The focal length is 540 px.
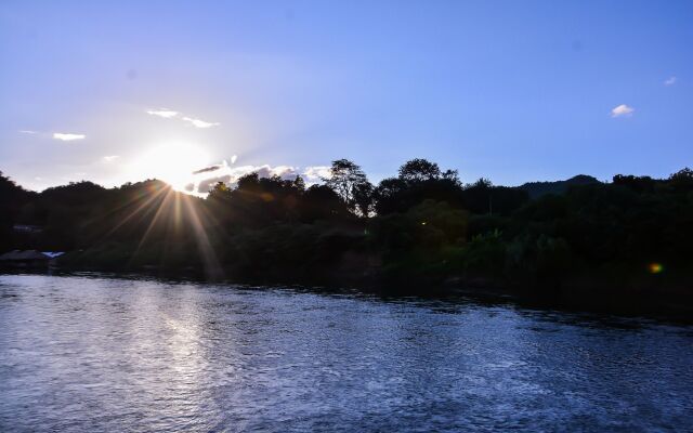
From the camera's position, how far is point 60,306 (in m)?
40.0

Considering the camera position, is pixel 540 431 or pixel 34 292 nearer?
pixel 540 431

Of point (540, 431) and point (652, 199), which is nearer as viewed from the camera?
point (540, 431)

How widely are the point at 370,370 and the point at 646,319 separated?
25154 millimetres

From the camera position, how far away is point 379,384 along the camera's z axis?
19.2 meters

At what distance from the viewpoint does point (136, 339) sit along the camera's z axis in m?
27.3

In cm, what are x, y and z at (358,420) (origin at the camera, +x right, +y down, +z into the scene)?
(35, 572, 1518)

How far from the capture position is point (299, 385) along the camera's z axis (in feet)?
61.3

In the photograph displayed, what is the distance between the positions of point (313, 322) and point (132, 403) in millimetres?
18870

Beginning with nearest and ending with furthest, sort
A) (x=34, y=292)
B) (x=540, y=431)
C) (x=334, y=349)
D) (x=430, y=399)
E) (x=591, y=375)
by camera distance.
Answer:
(x=540, y=431), (x=430, y=399), (x=591, y=375), (x=334, y=349), (x=34, y=292)

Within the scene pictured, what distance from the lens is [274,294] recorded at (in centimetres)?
5347

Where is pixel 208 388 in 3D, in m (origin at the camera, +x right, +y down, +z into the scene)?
(-4.66, 5.79, 18.25)

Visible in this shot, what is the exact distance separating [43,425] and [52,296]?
127ft

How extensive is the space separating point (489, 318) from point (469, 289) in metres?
27.0

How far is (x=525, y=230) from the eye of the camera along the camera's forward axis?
235 feet

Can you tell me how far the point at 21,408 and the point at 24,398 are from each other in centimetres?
106

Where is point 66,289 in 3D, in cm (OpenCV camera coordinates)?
(-2872, 750, 5553)

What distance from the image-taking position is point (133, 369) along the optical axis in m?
20.7

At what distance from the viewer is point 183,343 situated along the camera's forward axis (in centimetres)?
2636

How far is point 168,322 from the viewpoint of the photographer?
33.7 m

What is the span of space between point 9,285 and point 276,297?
32.5m

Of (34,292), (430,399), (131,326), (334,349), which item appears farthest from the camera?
(34,292)

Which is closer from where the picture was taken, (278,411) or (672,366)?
(278,411)
